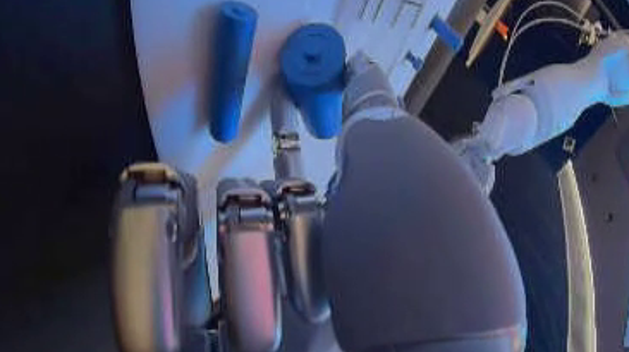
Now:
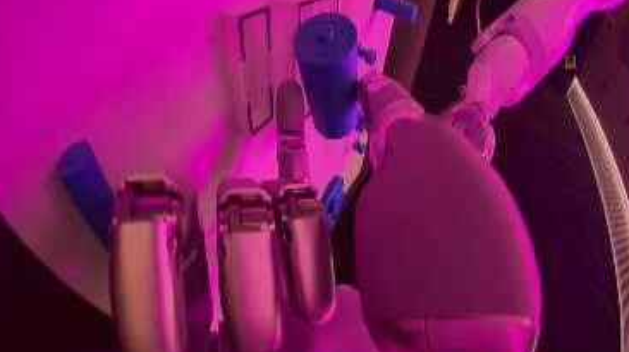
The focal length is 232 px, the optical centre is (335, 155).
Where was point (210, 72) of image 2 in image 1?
[331, 12]
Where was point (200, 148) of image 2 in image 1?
hidden
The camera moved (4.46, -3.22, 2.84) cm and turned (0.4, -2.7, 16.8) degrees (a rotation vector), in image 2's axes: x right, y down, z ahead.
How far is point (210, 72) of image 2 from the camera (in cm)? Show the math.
In image 1: (331, 12)
Lens distortion: too large to triangulate
Depth by eye ≈ 9.9 cm
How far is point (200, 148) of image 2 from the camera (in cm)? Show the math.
In image 1: hidden, so can't triangulate
Depth by eye ≈ 11.0 cm
